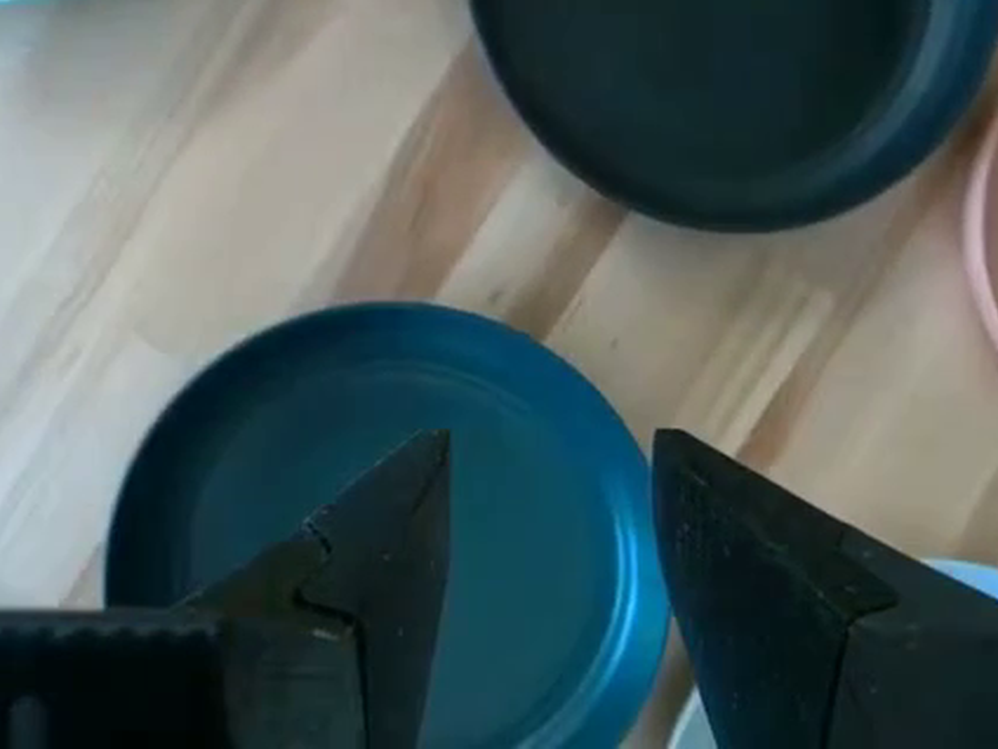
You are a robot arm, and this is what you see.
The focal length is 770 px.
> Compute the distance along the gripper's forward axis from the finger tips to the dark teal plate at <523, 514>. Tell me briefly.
0.151 m ahead.
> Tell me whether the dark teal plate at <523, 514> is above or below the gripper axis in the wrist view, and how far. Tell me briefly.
I'd say 0.108 m down.
